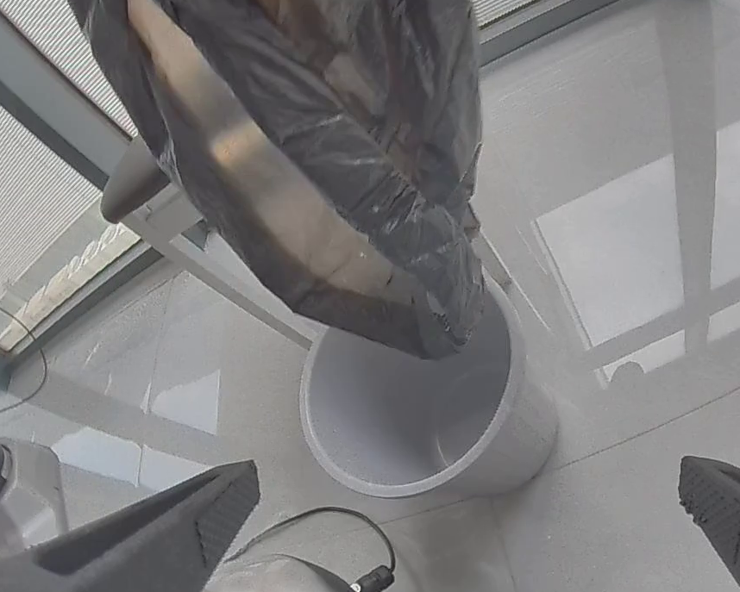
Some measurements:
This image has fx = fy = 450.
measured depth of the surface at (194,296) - 1187 mm
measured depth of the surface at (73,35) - 912 mm
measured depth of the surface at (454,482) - 335 mm
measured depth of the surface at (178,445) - 935 mm
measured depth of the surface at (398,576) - 546 mm
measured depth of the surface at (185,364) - 1058 mm
